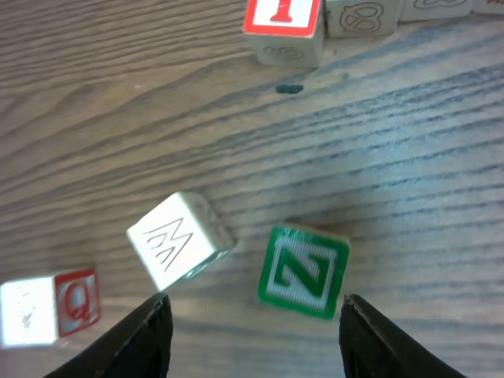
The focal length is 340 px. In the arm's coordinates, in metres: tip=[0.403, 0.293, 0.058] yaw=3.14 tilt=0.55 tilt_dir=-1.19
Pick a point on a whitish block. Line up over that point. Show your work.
Whitish block: at (181, 239)
Where the gripper would land: (275, 287)
Error right in the image ≈ -0.039 m
Error up in the image ≈ 0.017 m
Image right, in the arm's axes = (cos(yaw), sin(yaw)) = (cos(3.14), sin(3.14)) = (-1.000, 0.002)
Image up, in the arm's axes = (-sin(yaw), cos(yaw)) = (-0.002, -1.000)
Move = error right × image right + error up × image up = -0.039 × (-1.000, 0.002) + 0.017 × (-0.002, -1.000) = (0.039, -0.017) m
New position = tip + move = (0.403, 0.293) + (0.039, -0.017) = (0.442, 0.276) m
Length of the move = √(0.039² + (-0.017)²) = 0.043 m
Lined up before the move (within 0.02 m)? 0.043 ≥ 0.02, so no
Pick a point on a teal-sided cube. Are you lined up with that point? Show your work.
Teal-sided cube: at (307, 252)
Where the gripper would land: (275, 287)
Error right in the image ≈ 0.012 m
Error up in the image ≈ 0.014 m
Image right, in the arm's axes = (cos(yaw), sin(yaw)) = (cos(3.14), sin(3.14)) = (-1.000, 0.002)
Image up, in the arm's axes = (-sin(yaw), cos(yaw)) = (-0.002, -1.000)
Move = error right × image right + error up × image up = 0.012 × (-1.000, 0.002) + 0.014 × (-0.002, -1.000) = (-0.012, -0.014) m
New position = tip + move = (0.403, 0.293) + (-0.012, -0.014) = (0.391, 0.279) m
Length of the move = √((-0.012)² + (-0.014)²) = 0.018 m
Lined up (within 0.02 m)? 0.018 < 0.02, so yes
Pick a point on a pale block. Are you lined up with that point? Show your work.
Pale block: at (358, 19)
Where the gripper would land: (275, 287)
Error right in the image ≈ 0.034 m
Error up in the image ≈ 0.110 m
Image right, in the arm's axes = (cos(yaw), sin(yaw)) = (cos(3.14), sin(3.14)) = (-1.000, 0.002)
Image up, in the arm's axes = (-sin(yaw), cos(yaw)) = (-0.002, -1.000)
Move = error right × image right + error up × image up = 0.034 × (-1.000, 0.002) + 0.110 × (-0.002, -1.000) = (-0.034, -0.110) m
New position = tip + move = (0.403, 0.293) + (-0.034, -0.110) = (0.369, 0.183) m
Length of the move = √((-0.034)² + (-0.110)²) = 0.115 m
Lined up (within 0.02 m)? 0.115 ≥ 0.02, so no
